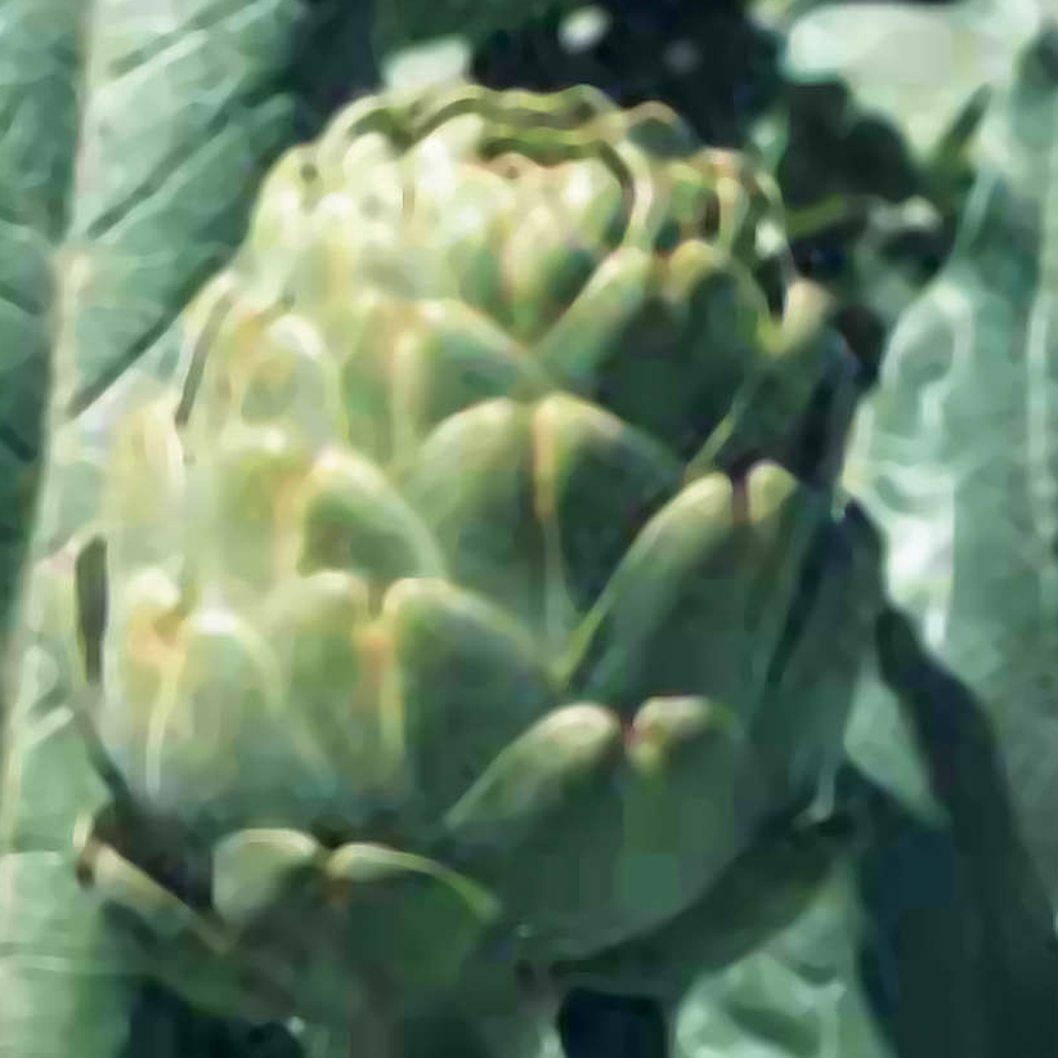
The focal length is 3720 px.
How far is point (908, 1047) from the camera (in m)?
0.546
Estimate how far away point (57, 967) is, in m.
0.539
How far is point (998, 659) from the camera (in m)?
0.553
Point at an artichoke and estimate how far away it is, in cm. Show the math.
Pixel: (473, 542)
Endpoints: (306, 963), (651, 110)
Apparent size = √((651 - 306)² + (963 - 110)²) = 920 px
Real size ≈ 10.8 cm
Distance = focal length · real size / apparent size = 3720 · 10.8 / 920 = 43.7 cm
